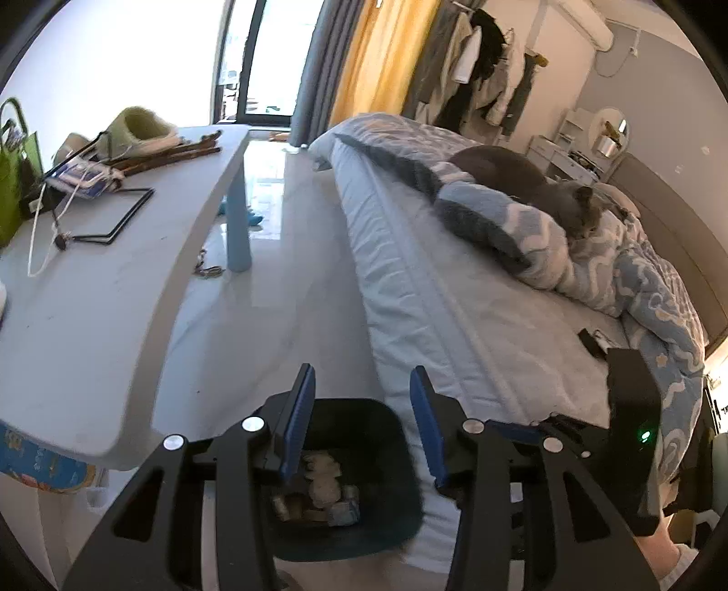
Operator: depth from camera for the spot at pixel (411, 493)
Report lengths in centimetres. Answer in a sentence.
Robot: The camera is separated from the spot at pixel (411, 493) by 31.8 cm.
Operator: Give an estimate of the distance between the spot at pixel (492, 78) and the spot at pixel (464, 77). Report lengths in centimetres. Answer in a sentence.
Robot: The actual distance between the spot at pixel (492, 78) and the spot at pixel (464, 77) is close to 39.7 cm.
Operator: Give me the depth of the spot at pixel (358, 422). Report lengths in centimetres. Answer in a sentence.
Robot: The depth of the spot at pixel (358, 422) is 42.8 cm.
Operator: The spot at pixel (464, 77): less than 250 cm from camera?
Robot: yes
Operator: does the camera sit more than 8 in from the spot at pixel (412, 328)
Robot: yes
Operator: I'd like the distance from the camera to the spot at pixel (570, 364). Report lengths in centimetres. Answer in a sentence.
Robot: In camera coordinates, the spot at pixel (570, 364) has a depth of 28.8 cm.
